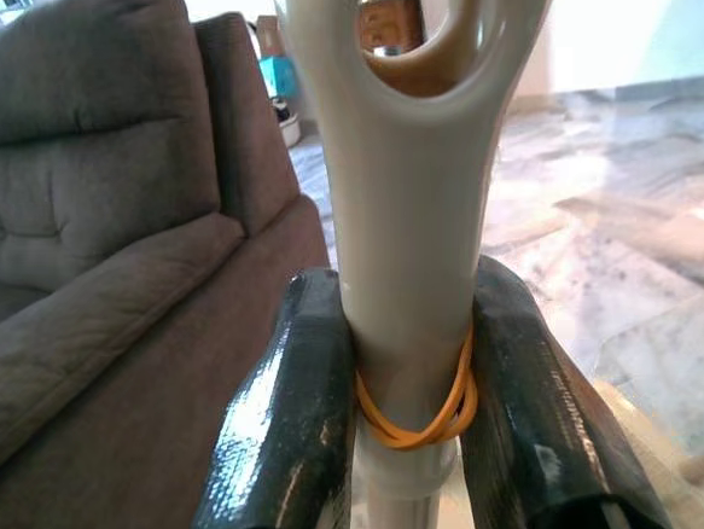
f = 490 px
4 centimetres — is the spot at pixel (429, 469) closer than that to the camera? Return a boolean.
False
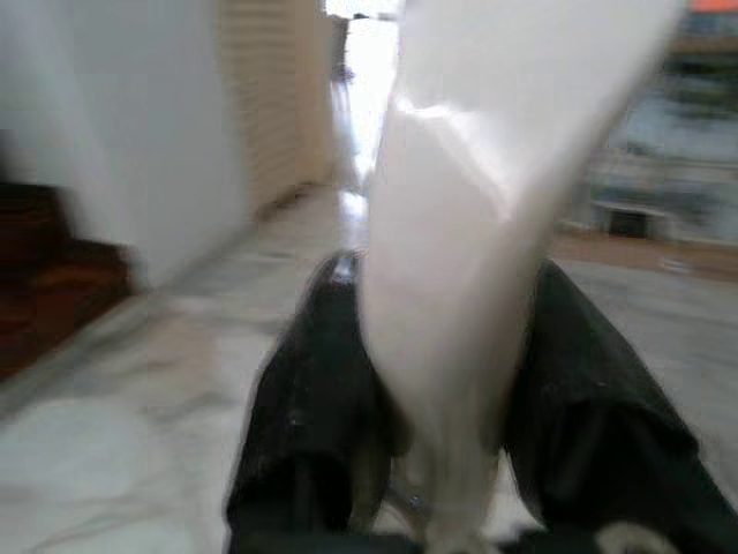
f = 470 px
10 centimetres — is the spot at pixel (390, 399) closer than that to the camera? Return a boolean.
True
